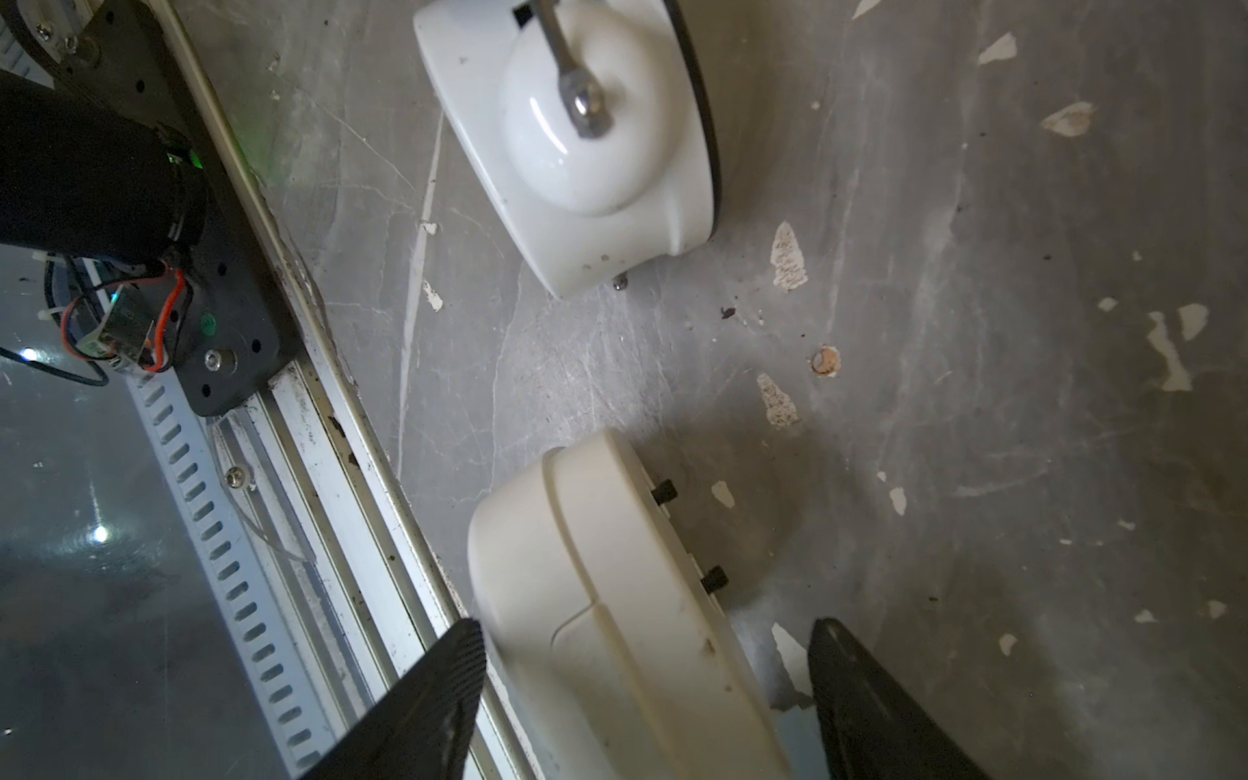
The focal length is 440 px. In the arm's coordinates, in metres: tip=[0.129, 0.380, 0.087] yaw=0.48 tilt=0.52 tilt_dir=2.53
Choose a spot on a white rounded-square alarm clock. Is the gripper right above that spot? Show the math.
White rounded-square alarm clock: at (608, 608)
Going straight down, the gripper lands at: (640, 643)
Offset right in the image ≈ -0.004 m
Offset up in the image ≈ 0.012 m
Image right, in the arm's axes = (cos(yaw), sin(yaw)) = (cos(0.48), sin(0.48)) = (0.887, 0.462)
Image up, in the arm's axes = (-sin(yaw), cos(yaw)) = (-0.462, 0.887)
Move = offset right · image right + offset up · image up = -0.004 · (0.887, 0.462) + 0.012 · (-0.462, 0.887) = (-0.009, 0.009) m
New position = tip + move = (0.129, 0.380) + (-0.009, 0.009) = (0.120, 0.389) m
Distance to move = √((-0.009)² + 0.009²) = 0.013 m
Lined up (within 0.02 m)? 0.013 < 0.02, so yes
